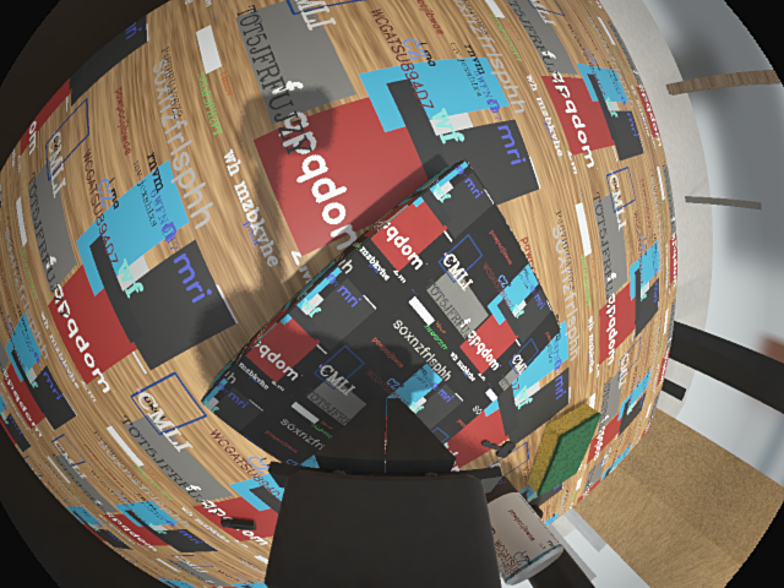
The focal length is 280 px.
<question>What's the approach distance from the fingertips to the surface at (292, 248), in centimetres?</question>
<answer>5.3 centimetres</answer>
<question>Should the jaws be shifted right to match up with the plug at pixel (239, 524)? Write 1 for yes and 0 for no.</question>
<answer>0</answer>
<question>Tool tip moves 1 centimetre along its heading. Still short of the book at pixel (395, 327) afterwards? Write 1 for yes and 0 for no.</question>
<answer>1</answer>
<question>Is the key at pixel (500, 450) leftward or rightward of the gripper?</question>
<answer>right</answer>
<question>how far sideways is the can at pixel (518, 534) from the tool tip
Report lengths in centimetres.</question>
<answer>right by 12.0 centimetres</answer>
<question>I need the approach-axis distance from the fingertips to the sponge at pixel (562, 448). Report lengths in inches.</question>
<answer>1.2 inches</answer>
